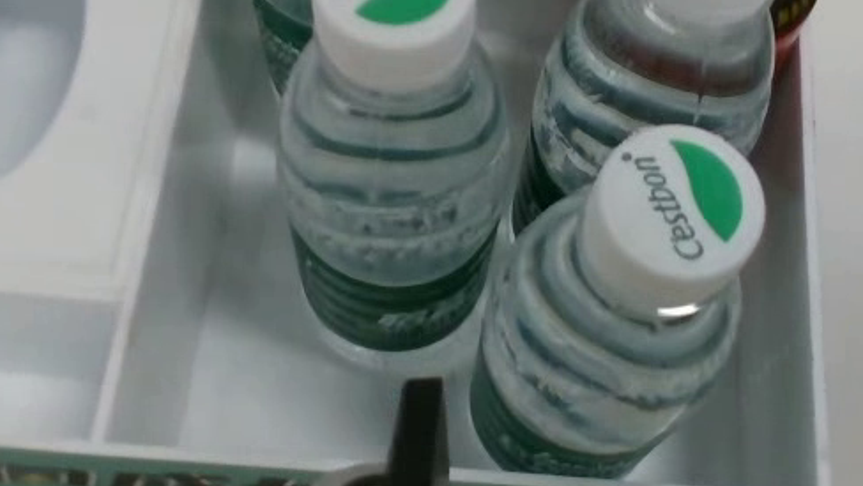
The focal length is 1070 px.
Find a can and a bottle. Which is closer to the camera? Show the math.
Can: at (794, 0), depth ≈ 30.8 cm
Bottle: at (614, 310), depth ≈ 21.2 cm
Compare the depths: 21.2 < 30.8
Closer to the camera: bottle
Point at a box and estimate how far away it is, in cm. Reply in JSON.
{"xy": [181, 386], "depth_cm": 34.7}
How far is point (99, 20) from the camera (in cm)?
32.6
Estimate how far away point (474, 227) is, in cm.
26.8
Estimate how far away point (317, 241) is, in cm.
27.1
